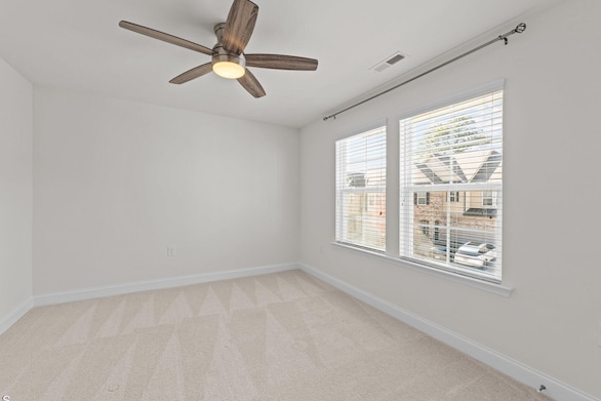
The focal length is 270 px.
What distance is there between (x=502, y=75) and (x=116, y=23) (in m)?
2.81

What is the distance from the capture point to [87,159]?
11.0 ft

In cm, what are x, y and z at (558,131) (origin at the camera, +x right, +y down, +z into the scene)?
(162, -43, 166)

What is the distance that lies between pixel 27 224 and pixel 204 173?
6.51 feet

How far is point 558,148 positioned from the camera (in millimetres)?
1662

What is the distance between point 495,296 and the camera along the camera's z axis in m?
1.96

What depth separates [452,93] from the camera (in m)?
2.27

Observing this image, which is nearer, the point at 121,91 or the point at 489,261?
the point at 489,261

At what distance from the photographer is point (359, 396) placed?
1693 mm

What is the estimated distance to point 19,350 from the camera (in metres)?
2.22

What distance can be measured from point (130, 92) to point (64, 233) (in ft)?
6.06

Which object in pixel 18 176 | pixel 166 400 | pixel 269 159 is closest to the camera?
pixel 166 400

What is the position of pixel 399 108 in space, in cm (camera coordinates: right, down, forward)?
(103, -96, 278)

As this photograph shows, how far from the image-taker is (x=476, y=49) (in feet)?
6.63

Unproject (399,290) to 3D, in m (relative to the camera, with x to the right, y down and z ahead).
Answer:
(1.02, 0.93, 2.76)

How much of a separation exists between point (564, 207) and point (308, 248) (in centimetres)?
336

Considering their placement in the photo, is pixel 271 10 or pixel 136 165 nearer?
pixel 271 10

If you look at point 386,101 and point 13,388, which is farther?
point 386,101

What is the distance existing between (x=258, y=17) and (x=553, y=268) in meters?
2.54

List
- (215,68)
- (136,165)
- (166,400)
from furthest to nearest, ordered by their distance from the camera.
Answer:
(136,165) > (215,68) > (166,400)

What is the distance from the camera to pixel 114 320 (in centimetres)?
276

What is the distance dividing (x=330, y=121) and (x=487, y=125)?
219cm

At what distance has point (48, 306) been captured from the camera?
3.12 meters
